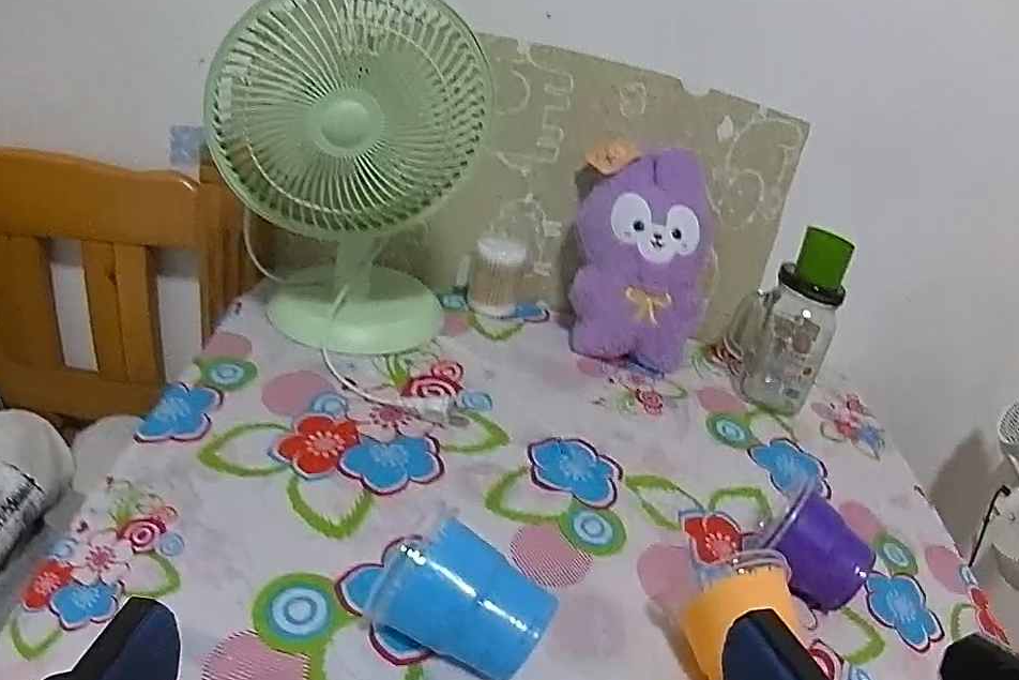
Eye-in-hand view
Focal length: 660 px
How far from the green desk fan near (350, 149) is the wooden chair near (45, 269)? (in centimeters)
52.0 centimeters

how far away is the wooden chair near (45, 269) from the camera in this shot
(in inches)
28.2 inches

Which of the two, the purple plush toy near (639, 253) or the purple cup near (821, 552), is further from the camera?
The purple plush toy

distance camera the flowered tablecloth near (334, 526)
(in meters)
0.408 meters

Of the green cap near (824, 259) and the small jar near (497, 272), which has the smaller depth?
The green cap

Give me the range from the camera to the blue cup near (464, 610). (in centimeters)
30.6 centimeters

